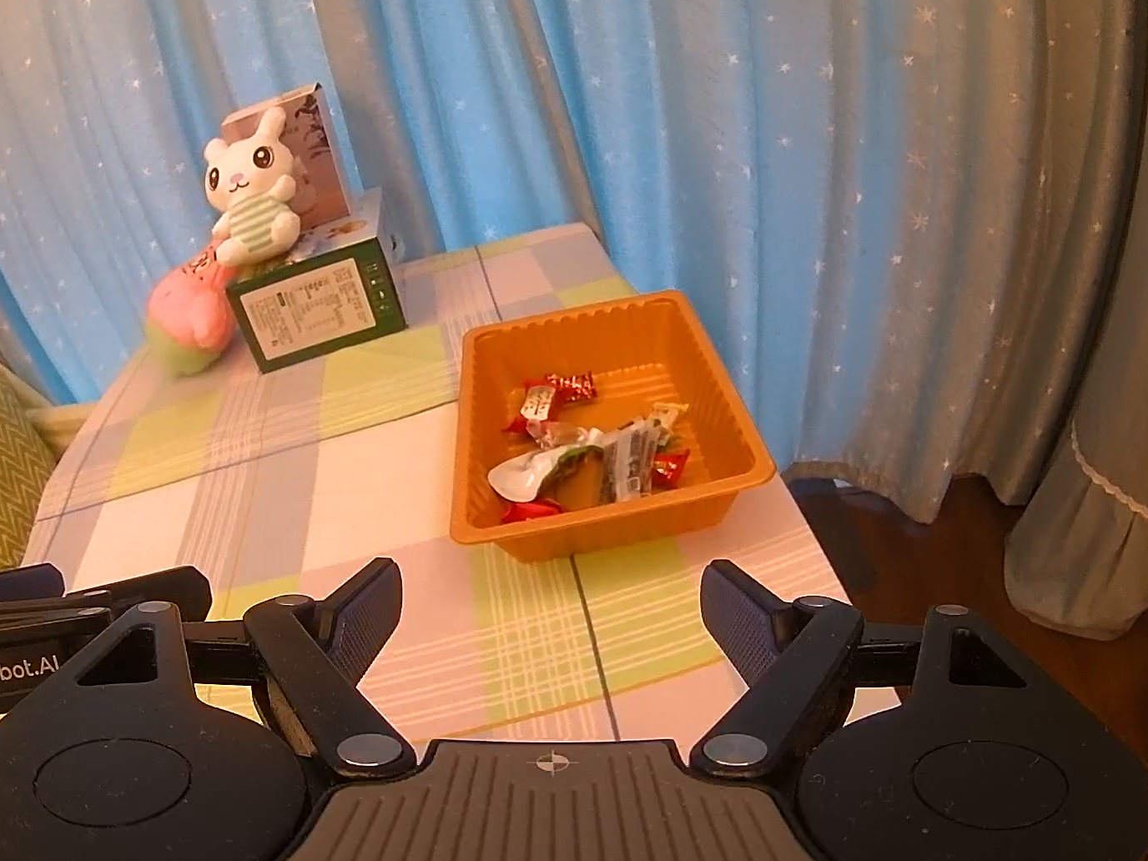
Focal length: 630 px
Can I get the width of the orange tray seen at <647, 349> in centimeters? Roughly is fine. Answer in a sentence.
I'd say 22 centimeters.
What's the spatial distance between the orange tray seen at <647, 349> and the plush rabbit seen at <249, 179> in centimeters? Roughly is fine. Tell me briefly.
approx 51 centimeters
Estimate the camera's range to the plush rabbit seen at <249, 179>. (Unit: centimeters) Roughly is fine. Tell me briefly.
Approximately 66 centimeters.
